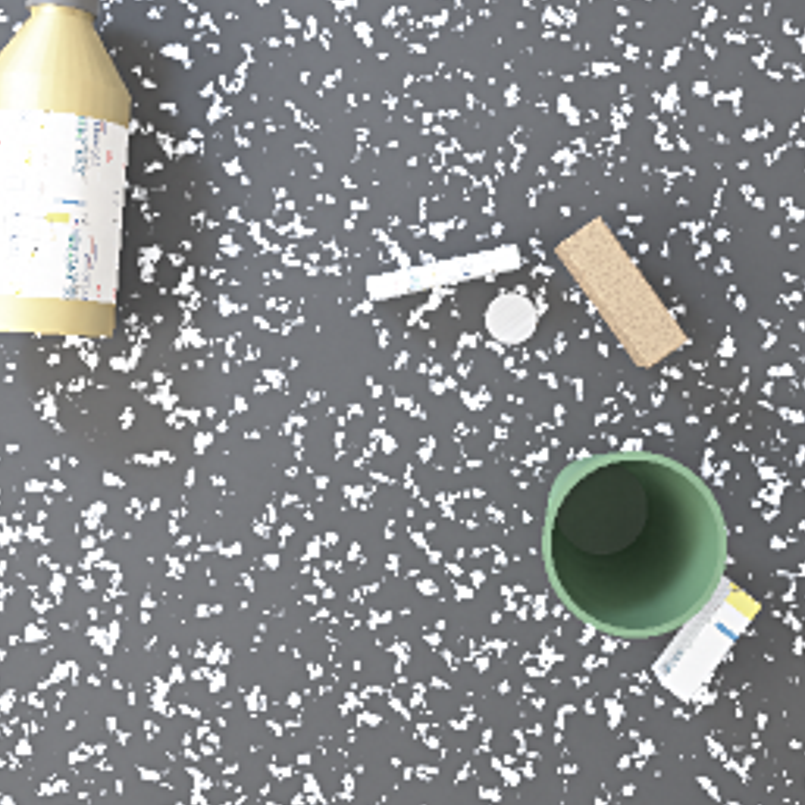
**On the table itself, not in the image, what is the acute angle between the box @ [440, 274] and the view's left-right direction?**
13°

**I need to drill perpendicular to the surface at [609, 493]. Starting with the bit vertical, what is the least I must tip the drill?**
0°

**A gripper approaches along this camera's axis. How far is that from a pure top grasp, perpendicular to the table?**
3°

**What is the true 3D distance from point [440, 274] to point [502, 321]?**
0.043 metres

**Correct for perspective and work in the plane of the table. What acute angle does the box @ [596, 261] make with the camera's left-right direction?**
55°

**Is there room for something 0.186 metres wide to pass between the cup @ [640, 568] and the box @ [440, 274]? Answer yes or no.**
no

